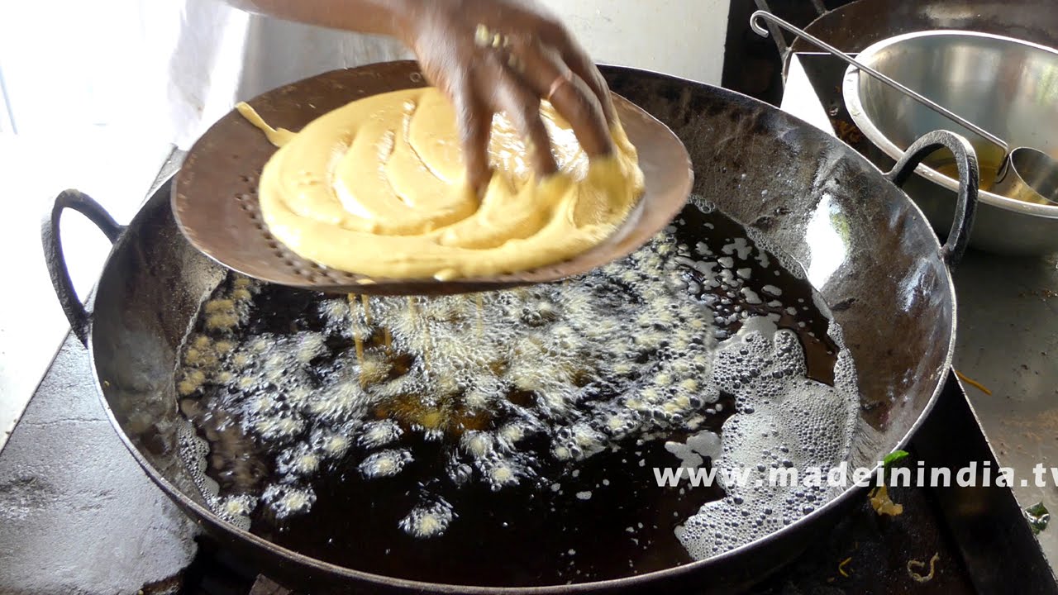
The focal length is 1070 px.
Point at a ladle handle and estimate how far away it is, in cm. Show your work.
Position in the image: (869, 72)
Endpoints: (754, 13), (1009, 149)
Size in the image = √((1009 - 754)² + (149 - 13)²) = 289 px
Actual size ≈ 24.3 cm
Depth = focal length · actual size / size in the image = 1070 · 24.3 / 289 = 90.0 cm
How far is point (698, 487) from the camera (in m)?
0.659
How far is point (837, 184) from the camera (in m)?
0.817
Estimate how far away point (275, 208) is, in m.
0.640
